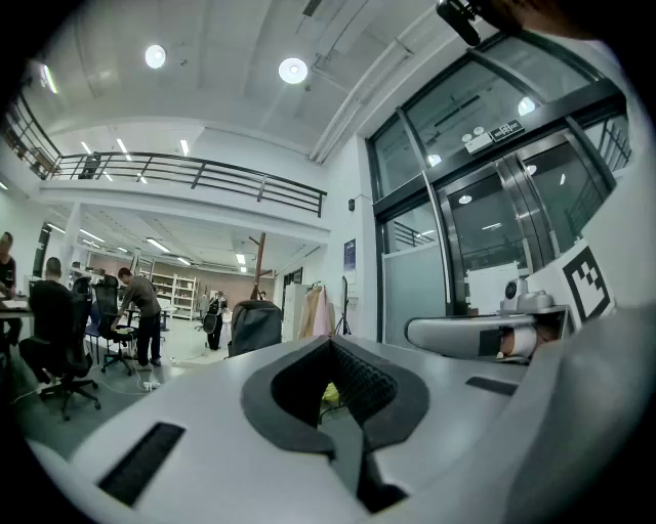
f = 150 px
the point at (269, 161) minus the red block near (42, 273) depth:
not in this picture
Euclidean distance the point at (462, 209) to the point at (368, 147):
2.4 metres
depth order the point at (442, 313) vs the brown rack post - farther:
the point at (442, 313)
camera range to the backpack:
0.8 metres
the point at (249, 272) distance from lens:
6.6 metres
